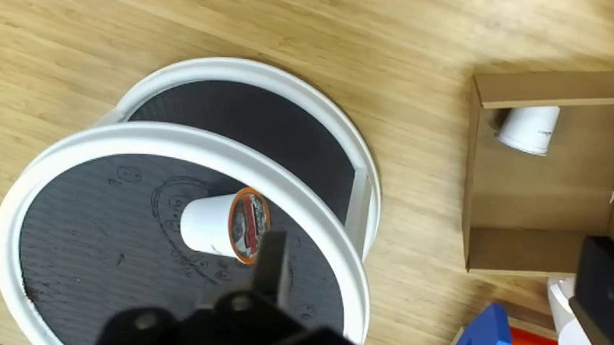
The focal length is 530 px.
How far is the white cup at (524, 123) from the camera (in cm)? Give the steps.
True size ~ 3.9 cm
Endpoints: (506, 118), (551, 132)
Apparent size = sqrt((551 - 506)**2 + (132 - 118)**2) = 47 px
Depth = focal length * true size / apparent size = 530 * 3.9 / 47 = 44.0 cm
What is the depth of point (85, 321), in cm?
46.1
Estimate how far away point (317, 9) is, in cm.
47.1
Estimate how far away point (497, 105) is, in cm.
41.7
